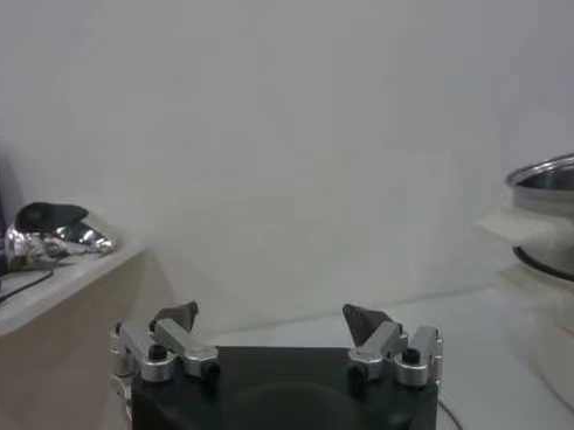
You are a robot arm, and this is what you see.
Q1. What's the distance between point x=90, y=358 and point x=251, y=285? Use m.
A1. 0.394 m

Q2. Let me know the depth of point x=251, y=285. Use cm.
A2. 70.9 cm

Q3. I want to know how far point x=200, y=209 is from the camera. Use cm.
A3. 69.2 cm

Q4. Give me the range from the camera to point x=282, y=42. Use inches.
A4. 24.7 in

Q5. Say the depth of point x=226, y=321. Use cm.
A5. 72.8 cm

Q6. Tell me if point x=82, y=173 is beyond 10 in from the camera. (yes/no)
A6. Yes

